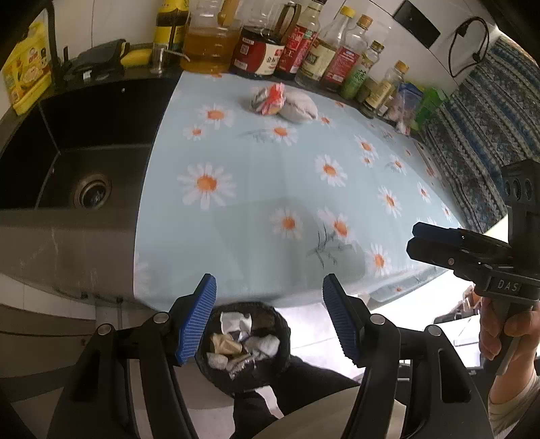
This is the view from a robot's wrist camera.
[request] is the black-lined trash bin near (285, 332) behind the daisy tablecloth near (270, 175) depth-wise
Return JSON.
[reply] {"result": true}
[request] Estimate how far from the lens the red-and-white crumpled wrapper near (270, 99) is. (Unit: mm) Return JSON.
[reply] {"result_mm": 283}
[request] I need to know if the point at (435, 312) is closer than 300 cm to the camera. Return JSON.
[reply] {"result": true}
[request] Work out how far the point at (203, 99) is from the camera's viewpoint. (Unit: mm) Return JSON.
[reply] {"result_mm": 292}
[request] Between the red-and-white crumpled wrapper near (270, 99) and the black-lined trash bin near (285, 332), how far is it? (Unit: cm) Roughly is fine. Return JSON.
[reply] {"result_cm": 54}
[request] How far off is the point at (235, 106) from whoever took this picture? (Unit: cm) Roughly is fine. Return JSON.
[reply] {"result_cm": 31}
